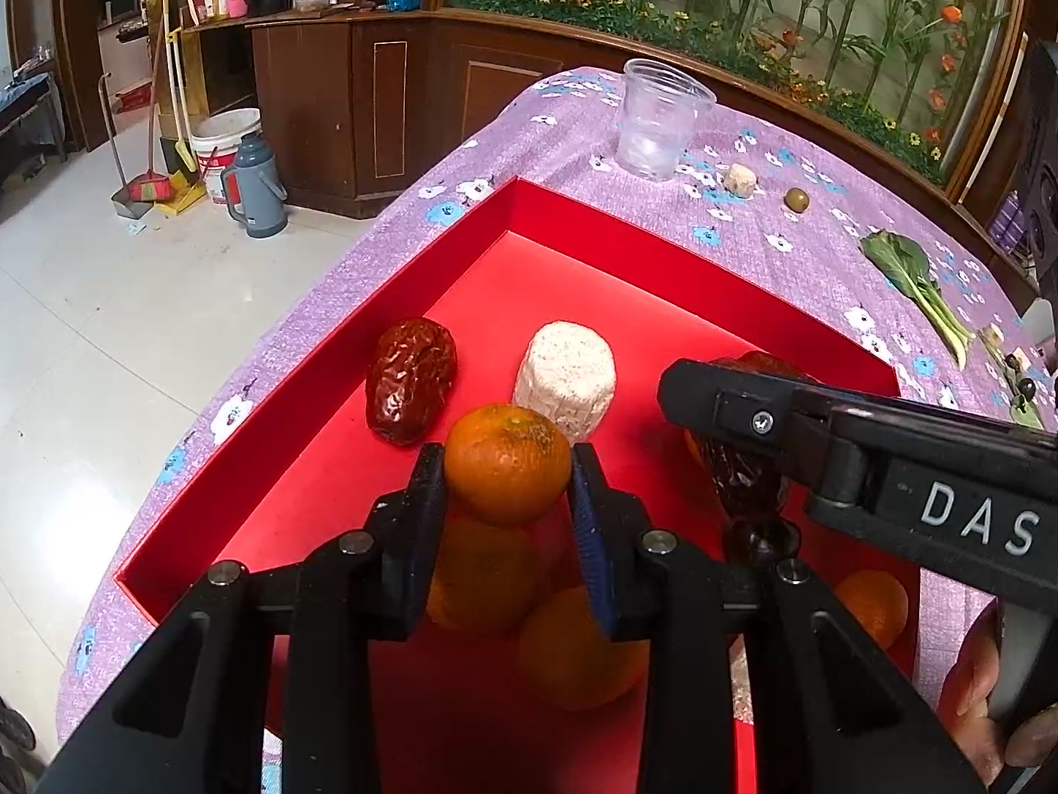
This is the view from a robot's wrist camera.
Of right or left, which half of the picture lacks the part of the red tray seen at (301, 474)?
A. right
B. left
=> A
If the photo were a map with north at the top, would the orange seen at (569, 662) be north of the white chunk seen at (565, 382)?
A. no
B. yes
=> A
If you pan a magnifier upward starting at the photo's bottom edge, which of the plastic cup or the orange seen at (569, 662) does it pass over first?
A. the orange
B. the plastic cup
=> A
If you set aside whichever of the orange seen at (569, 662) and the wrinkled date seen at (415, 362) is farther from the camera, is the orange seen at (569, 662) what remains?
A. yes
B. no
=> A
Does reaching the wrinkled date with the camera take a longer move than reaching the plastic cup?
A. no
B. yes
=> A
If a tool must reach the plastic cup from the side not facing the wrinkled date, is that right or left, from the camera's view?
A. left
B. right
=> B
